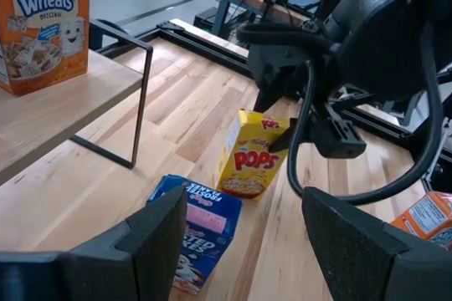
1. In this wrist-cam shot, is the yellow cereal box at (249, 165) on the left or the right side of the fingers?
right
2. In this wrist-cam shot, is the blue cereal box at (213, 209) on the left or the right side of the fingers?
left
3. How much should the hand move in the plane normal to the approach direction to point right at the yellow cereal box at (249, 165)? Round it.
2cm right; 8cm down
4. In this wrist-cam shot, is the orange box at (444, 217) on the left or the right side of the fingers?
right
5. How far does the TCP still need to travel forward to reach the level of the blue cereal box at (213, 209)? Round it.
9cm
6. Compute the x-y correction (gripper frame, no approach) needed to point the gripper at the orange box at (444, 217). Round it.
26cm right; 13cm down
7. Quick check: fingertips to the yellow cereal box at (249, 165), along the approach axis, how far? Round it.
24cm
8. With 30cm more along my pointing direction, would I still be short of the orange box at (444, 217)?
no
